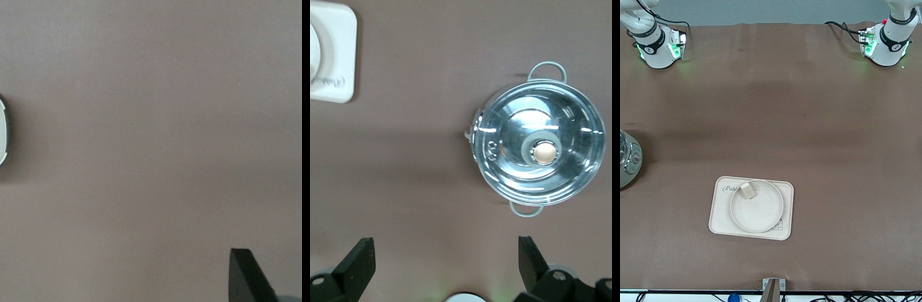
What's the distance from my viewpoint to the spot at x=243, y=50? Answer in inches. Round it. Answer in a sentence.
The distance between the lens and the spot at x=243, y=50 is 25 inches.
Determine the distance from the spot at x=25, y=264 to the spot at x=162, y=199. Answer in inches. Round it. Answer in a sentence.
The segment joining the spot at x=25, y=264 and the spot at x=162, y=199 has a length of 10 inches.
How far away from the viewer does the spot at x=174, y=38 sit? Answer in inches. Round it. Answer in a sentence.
The spot at x=174, y=38 appears at a camera distance of 24 inches.
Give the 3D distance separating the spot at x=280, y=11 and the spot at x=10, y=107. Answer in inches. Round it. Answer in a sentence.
The straight-line distance between the spot at x=280, y=11 and the spot at x=10, y=107 is 18 inches.
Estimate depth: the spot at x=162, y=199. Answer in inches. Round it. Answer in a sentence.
The spot at x=162, y=199 has a depth from the camera of 27 inches.
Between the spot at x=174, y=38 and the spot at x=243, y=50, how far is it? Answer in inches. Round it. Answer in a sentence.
From the spot at x=243, y=50 to the spot at x=174, y=38 it is 4 inches.
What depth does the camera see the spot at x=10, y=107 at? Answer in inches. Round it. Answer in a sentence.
The camera is separated from the spot at x=10, y=107 by 25 inches.
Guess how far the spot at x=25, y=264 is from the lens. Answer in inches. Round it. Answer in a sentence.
Looking through the camera, the spot at x=25, y=264 is about 28 inches away.
